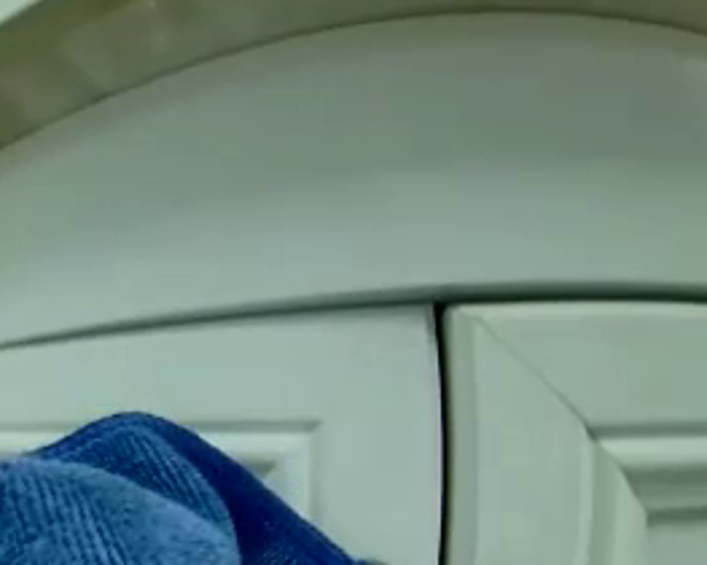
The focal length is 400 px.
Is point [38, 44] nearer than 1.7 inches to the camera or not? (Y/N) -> N
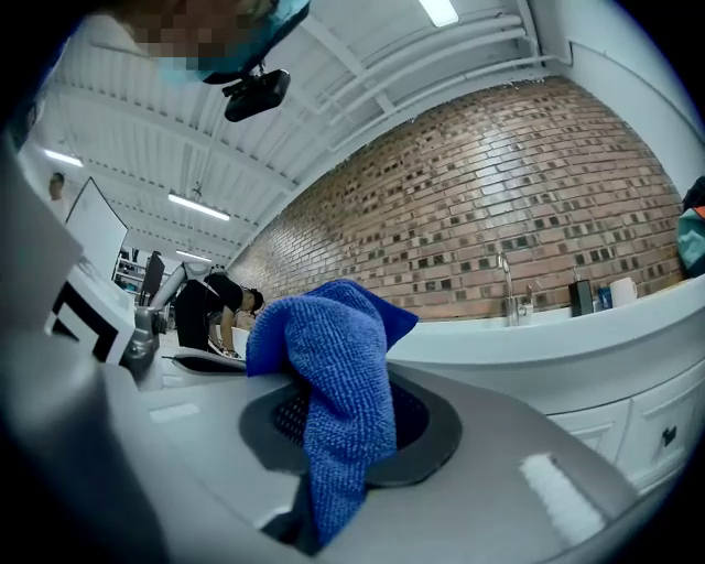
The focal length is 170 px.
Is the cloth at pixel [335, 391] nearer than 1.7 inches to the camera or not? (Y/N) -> N
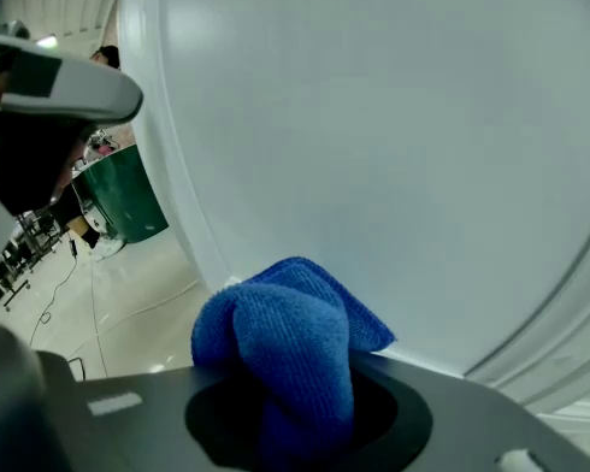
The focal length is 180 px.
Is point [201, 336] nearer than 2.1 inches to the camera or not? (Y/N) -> N
